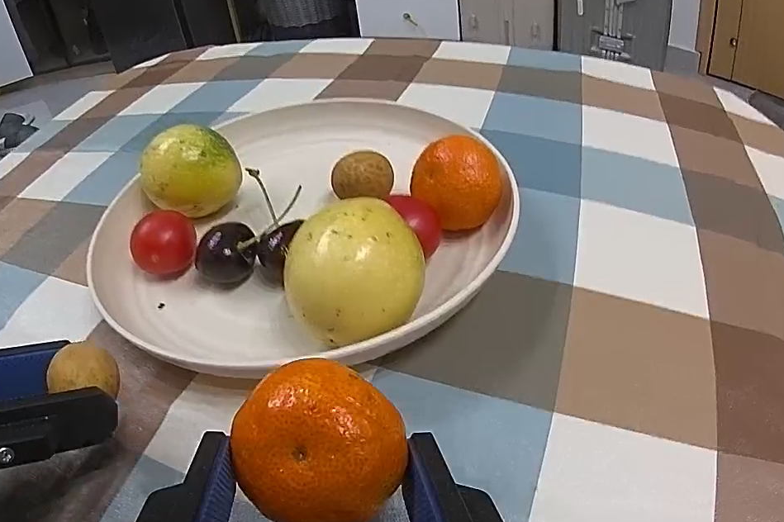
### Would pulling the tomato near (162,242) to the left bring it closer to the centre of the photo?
No

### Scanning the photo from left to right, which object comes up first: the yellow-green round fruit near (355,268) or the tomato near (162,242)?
The tomato

